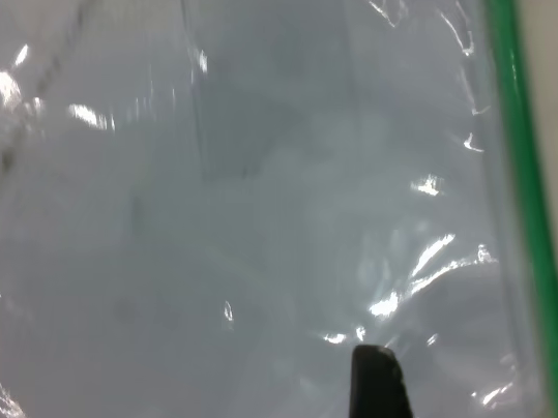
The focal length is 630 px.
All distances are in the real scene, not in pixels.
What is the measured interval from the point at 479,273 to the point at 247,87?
11.3 cm

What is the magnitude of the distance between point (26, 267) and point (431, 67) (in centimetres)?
18.3

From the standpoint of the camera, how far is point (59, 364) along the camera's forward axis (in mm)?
256

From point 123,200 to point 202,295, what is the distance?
52 millimetres

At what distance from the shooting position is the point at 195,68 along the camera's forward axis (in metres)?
0.258

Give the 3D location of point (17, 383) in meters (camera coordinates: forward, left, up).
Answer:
(0.259, 0.109, -0.072)

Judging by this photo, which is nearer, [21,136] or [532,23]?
[532,23]

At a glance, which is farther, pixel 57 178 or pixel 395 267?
pixel 57 178

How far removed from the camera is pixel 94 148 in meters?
0.264

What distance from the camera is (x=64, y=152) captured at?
0.877ft

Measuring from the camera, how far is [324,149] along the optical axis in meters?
0.242

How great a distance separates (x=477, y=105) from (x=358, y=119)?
4.3cm

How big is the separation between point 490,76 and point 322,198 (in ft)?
0.244

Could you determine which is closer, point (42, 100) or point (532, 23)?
point (532, 23)

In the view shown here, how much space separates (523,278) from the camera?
223 millimetres

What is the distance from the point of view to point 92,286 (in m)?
0.258

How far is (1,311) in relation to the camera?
0.265 meters

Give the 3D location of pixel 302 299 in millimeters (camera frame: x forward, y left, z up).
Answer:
(238, -9, -34)

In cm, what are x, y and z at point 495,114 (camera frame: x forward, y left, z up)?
(23.0, -7.7, 3.4)

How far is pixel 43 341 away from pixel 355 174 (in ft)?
0.475

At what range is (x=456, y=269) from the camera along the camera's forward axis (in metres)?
0.228
